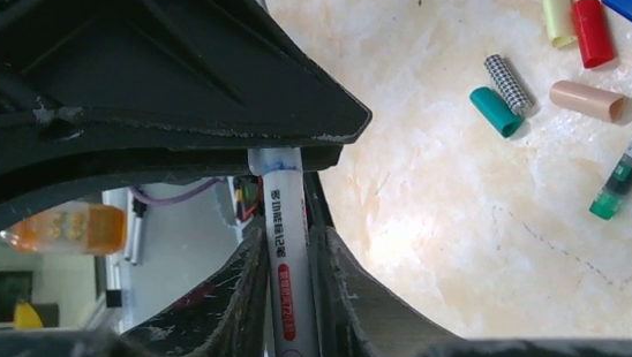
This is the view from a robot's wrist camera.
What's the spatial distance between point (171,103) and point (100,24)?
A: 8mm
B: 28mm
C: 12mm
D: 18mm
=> B
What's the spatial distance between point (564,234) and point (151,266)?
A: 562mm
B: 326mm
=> A
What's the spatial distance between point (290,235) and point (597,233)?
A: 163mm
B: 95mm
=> A
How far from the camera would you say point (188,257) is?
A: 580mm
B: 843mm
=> A
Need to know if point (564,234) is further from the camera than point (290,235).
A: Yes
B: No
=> A
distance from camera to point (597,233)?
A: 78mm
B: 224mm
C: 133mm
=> B
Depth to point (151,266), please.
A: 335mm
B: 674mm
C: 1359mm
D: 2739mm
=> B
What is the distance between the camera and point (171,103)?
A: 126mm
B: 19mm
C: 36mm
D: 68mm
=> A
